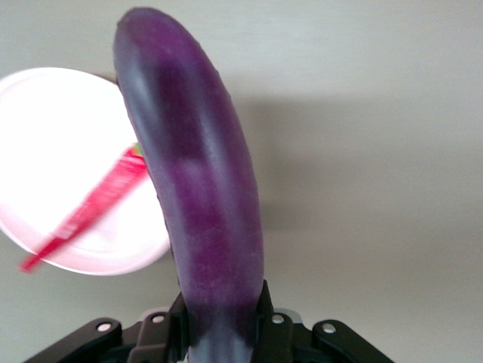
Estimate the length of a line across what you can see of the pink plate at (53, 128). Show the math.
True size ~ 19.9 cm
Edges: (84, 72), (84, 273)
Size in pixels = 273 - 72 = 201 px
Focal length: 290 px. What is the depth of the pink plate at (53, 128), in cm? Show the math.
Depth = focal length * true size / size in pixels = 290 * 19.9 / 201 = 28.7 cm
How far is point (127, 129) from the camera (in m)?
0.265
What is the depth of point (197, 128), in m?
0.094
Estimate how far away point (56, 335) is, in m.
0.371
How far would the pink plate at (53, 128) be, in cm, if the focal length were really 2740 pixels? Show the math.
Depth = focal length * true size / size in pixels = 2740 * 19.9 / 201 = 271.3 cm
